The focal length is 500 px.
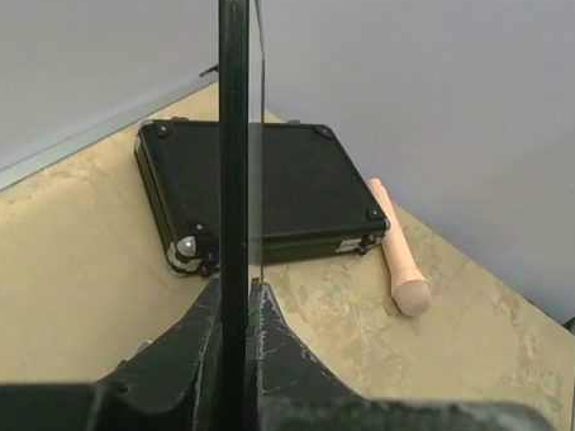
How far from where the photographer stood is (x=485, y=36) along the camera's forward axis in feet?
2.155

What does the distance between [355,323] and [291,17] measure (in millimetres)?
482

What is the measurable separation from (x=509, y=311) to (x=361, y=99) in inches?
15.40

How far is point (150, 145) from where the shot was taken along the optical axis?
1.931 ft

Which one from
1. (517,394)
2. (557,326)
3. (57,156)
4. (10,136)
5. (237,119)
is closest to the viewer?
(237,119)

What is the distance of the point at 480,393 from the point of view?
616 millimetres

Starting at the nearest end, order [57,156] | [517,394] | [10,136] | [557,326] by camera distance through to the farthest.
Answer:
[10,136]
[57,156]
[517,394]
[557,326]

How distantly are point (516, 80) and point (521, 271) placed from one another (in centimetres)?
31.4

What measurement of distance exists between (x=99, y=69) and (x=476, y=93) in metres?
0.510

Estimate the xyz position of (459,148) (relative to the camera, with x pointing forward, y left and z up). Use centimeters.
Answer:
(75.3, -25.9, 10.1)

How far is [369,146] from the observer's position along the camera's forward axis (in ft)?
2.708

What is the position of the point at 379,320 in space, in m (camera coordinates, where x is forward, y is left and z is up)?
(0.629, -0.115, -0.131)

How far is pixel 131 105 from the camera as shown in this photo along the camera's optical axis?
706 millimetres

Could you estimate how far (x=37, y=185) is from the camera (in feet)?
1.819

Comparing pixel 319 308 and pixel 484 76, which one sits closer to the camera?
pixel 319 308

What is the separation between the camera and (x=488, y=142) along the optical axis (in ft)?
2.384

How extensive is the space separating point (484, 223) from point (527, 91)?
219 millimetres

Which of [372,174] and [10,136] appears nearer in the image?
[10,136]

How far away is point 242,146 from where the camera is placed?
10.3 cm

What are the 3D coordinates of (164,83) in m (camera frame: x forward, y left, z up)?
(0.759, 0.193, 0.207)

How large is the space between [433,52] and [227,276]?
0.680m

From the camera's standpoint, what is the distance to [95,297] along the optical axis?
49.7 cm

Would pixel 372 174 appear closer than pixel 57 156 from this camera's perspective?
No
